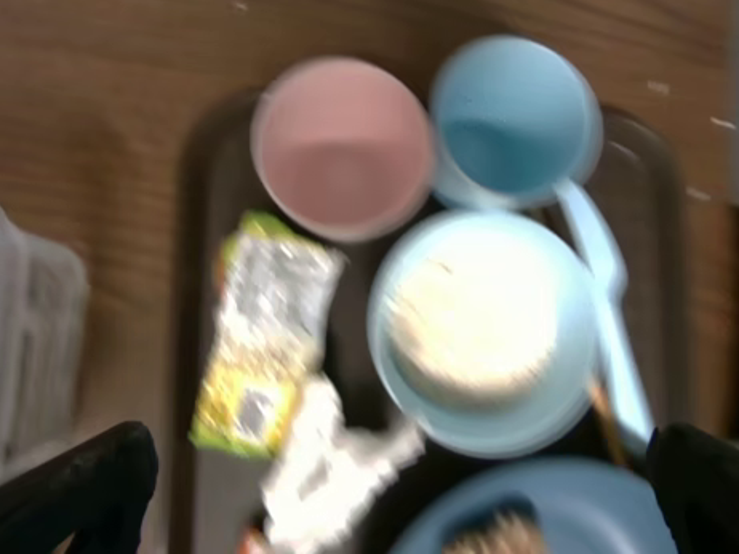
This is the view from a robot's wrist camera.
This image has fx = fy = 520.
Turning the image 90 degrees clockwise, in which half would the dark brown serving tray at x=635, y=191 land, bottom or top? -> bottom
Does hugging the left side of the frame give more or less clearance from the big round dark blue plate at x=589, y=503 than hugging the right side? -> more
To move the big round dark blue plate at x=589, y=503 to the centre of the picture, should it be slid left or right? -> left
